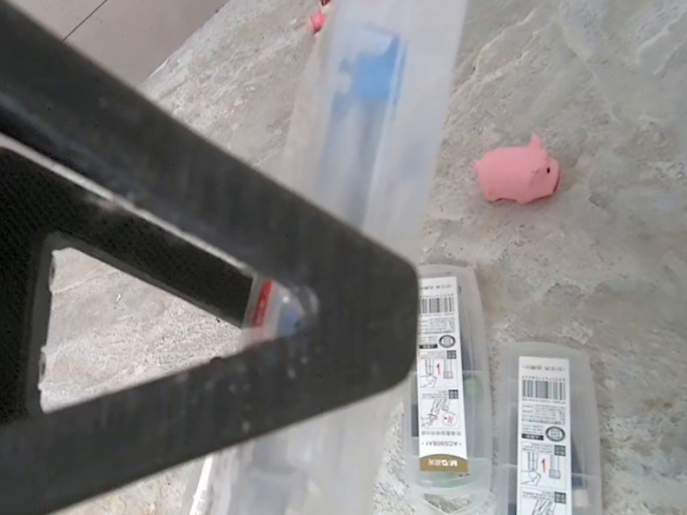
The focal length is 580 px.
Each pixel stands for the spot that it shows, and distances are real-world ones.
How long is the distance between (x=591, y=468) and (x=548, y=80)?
259 millimetres

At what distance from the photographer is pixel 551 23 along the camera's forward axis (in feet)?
1.608

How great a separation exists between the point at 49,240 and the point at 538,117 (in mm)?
410

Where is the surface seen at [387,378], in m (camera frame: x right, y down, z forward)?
(0.005, 0.016, 0.084)

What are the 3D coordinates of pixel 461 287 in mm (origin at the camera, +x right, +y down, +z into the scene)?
(70, 20, 389)

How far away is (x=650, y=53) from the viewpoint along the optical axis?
45.8 cm

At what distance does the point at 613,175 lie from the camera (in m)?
0.418

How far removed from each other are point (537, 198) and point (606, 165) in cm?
4.7

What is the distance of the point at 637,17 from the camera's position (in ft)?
1.549

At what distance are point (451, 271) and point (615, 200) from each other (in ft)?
0.351

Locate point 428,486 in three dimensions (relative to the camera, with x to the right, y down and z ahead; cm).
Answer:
(4.5, 12.1, 33.4)

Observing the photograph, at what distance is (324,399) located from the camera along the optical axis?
0.255 feet

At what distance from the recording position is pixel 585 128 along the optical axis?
43.9cm

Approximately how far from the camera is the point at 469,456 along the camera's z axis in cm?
33.2

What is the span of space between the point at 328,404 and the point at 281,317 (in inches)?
0.49

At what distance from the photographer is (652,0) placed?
18.72 inches

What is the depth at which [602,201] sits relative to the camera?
16.13 inches
